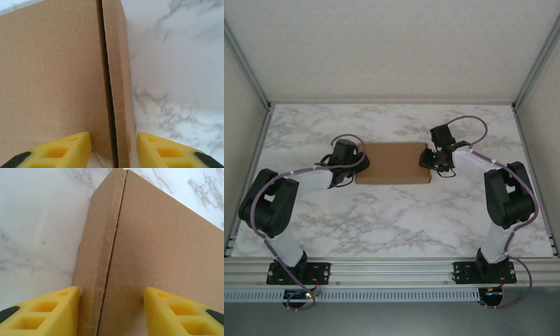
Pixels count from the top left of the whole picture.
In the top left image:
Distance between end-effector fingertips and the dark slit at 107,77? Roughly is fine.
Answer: 0.04 meters.
